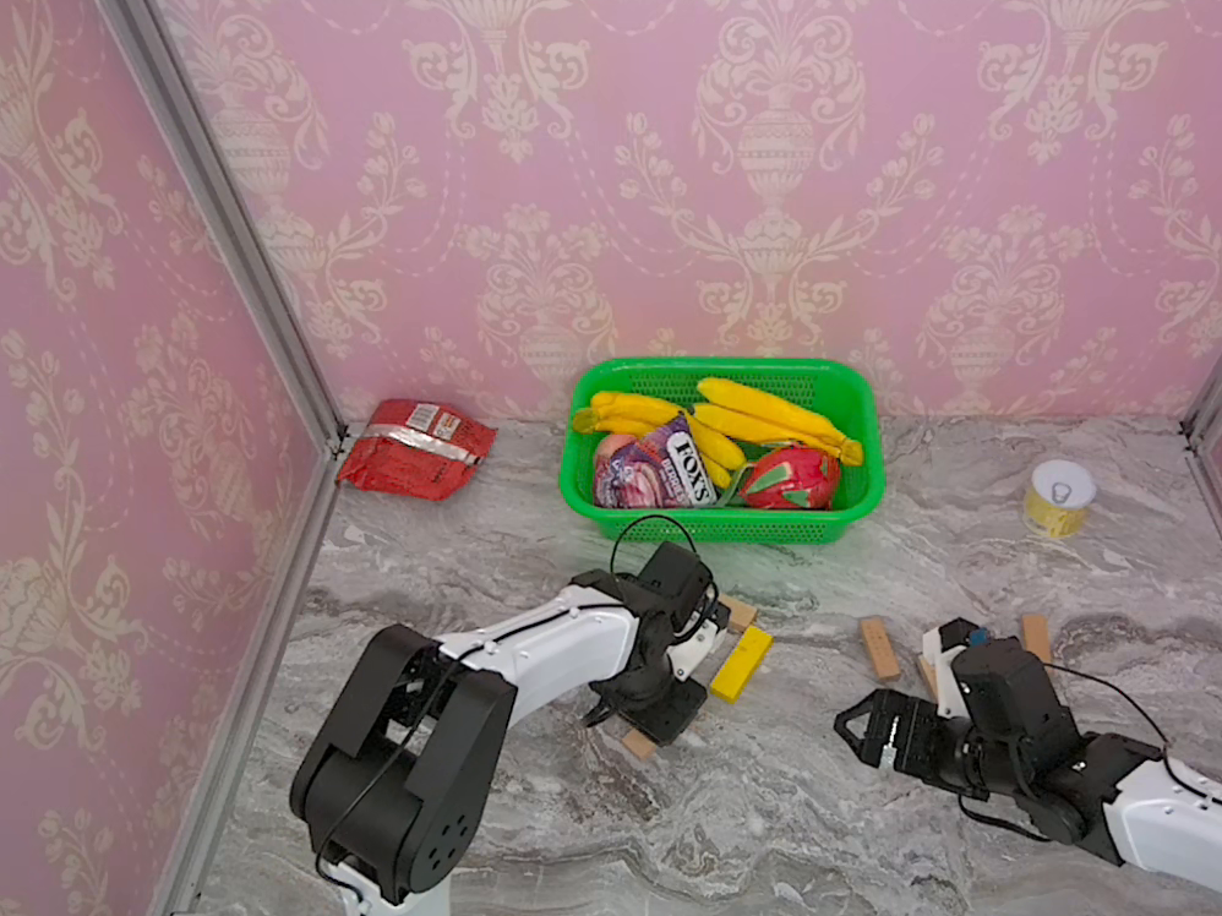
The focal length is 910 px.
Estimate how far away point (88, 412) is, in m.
0.803
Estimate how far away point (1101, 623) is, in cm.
104.0
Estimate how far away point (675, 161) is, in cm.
96.8
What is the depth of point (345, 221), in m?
1.028
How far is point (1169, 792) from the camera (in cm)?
58.8
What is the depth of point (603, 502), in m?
1.073
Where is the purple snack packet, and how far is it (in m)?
(665, 467), 1.087 m
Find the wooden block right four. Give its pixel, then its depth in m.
(1037, 633), 1.022 m
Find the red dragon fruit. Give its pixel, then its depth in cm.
(786, 476), 105.6 cm
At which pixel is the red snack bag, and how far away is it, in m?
(416, 450), 1.167 m
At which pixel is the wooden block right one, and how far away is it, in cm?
(876, 633), 101.1 cm
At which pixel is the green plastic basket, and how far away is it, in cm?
(850, 397), 114.9 cm
